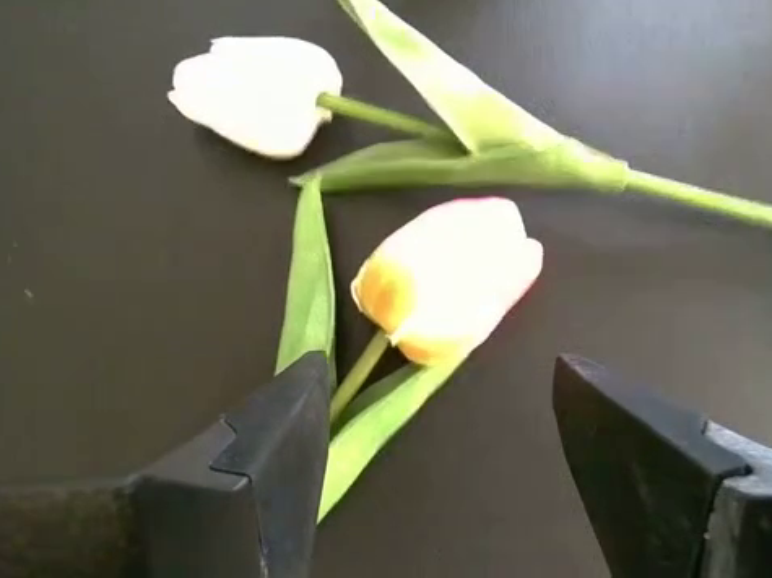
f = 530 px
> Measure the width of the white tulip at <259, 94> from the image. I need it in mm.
44 mm
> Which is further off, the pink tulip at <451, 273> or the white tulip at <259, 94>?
the white tulip
